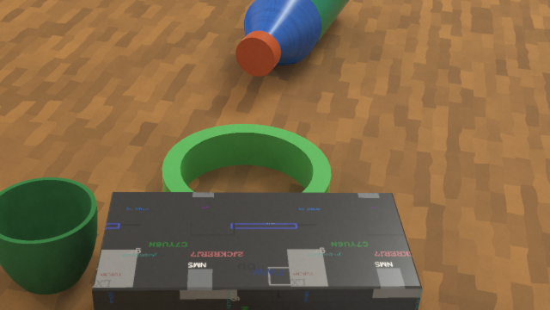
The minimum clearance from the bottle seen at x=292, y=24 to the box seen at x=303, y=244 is 7.6 inches.
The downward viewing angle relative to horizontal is 33°.
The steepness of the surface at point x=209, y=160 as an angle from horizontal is 90°.
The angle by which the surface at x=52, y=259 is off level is 85°.
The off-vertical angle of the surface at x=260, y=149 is 0°.
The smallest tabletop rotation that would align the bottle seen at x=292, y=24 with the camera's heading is 18°.
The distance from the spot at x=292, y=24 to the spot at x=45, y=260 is 11.0 inches.
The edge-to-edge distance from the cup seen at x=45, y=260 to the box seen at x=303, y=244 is 0.4 inches.
